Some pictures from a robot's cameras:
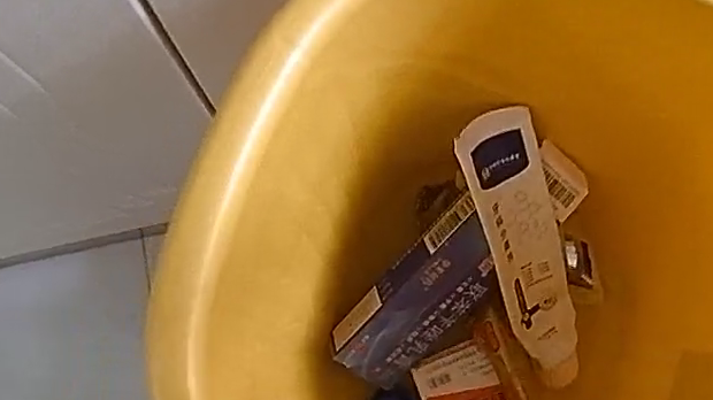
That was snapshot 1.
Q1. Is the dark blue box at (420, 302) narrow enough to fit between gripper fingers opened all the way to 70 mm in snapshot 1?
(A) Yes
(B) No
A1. A

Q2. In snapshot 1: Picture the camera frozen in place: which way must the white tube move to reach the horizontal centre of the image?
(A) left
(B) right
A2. A

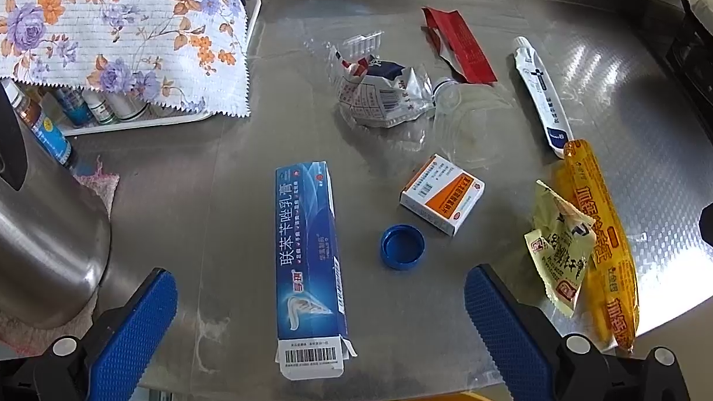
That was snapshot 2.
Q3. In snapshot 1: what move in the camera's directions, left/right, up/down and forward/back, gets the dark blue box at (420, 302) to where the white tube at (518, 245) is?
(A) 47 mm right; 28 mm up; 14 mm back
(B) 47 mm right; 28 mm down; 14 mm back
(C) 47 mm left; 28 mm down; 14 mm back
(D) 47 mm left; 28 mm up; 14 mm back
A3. A

